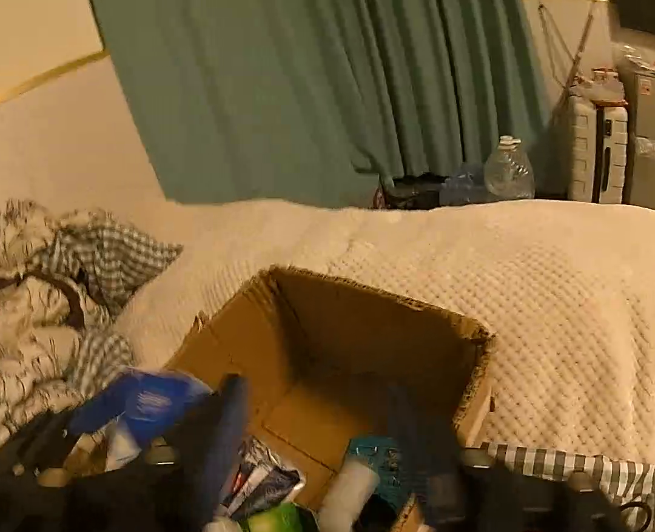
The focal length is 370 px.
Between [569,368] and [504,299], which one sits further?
[504,299]

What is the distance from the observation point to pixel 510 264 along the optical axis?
0.38 metres

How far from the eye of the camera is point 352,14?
175.1 centimetres

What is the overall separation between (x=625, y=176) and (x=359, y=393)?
1.68 m

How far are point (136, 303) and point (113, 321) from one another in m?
0.06

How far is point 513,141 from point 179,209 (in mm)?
1369

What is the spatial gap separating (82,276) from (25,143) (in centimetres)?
36.1

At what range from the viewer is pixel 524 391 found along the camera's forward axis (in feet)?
0.96

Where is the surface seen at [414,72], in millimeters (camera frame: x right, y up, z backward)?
(501, 1117, -1913)

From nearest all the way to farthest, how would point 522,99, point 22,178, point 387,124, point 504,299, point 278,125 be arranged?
point 504,299
point 22,178
point 278,125
point 522,99
point 387,124

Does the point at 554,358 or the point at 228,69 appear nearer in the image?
the point at 554,358

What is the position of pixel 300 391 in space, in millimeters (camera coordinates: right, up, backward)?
(-29, -138, -396)

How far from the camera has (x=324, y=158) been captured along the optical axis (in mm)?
1629

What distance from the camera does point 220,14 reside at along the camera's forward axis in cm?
103.2

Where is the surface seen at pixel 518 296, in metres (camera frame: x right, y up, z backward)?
(0.193, -0.028, -0.342)

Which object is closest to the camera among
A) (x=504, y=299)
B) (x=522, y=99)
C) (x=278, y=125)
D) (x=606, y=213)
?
(x=504, y=299)

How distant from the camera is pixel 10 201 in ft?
1.69

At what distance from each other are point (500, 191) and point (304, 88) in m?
0.96

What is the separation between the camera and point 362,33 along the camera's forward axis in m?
1.84

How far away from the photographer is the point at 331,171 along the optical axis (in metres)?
1.68

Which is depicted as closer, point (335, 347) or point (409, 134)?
point (335, 347)

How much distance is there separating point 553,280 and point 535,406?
0.13 metres

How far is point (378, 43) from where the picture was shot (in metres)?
1.87
